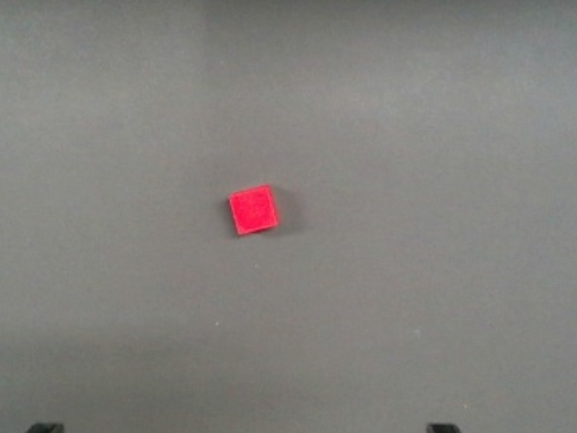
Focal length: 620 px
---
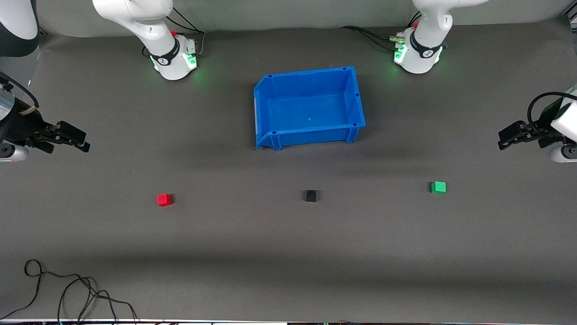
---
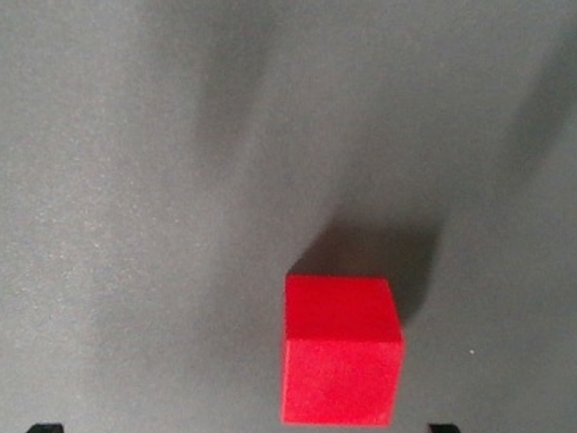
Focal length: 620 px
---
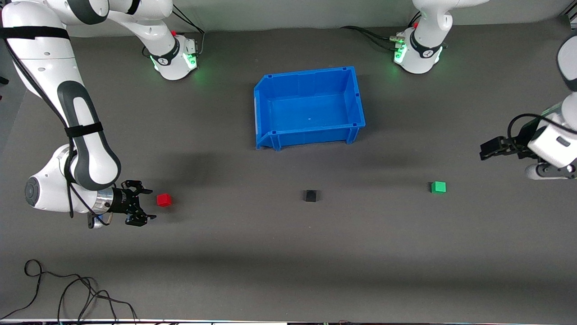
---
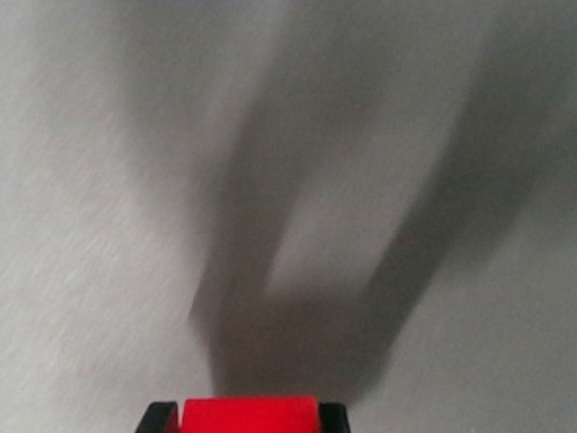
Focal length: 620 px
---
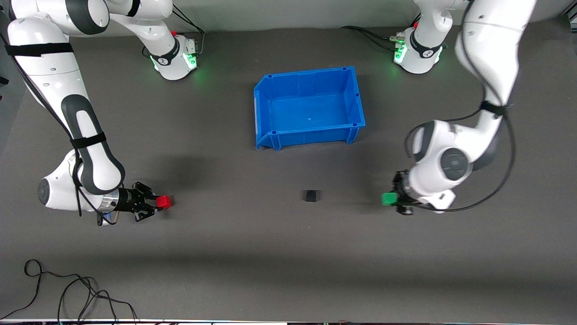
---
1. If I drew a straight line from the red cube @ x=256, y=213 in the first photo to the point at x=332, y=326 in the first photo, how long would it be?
In the real scene, the red cube @ x=256, y=213 in the first photo and the point at x=332, y=326 in the first photo are separated by 13.3cm, point to point.
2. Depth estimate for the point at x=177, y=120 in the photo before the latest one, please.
The z-distance from the camera to the point at x=177, y=120 in the photo before the latest one is 13.1cm.
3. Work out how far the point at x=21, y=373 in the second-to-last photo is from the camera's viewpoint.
The image puts the point at x=21, y=373 in the second-to-last photo at a depth of 16.9cm.
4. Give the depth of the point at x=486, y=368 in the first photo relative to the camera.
The point at x=486, y=368 in the first photo has a depth from the camera of 59.1cm.
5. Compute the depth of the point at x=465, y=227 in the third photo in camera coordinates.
By my estimate, the point at x=465, y=227 in the third photo is 20.1cm from the camera.
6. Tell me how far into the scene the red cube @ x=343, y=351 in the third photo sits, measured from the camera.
In camera coordinates, the red cube @ x=343, y=351 in the third photo has a depth of 17.9cm.
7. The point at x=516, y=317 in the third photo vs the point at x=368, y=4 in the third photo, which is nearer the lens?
Between the point at x=516, y=317 in the third photo and the point at x=368, y=4 in the third photo, the lens is nearest to the point at x=368, y=4 in the third photo.
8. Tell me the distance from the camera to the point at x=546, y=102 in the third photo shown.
The point at x=546, y=102 in the third photo shown sits 18.2cm from the camera.
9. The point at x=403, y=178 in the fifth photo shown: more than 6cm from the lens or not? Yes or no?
Yes.
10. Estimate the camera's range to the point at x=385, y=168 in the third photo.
The camera sees the point at x=385, y=168 in the third photo at a depth of 19.1cm.
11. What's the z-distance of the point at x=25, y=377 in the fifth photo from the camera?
The point at x=25, y=377 in the fifth photo sits 17.1cm from the camera.
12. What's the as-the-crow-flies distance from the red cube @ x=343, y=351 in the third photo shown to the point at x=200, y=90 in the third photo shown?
The vector from the red cube @ x=343, y=351 in the third photo shown to the point at x=200, y=90 in the third photo shown has a length of 8.6cm.
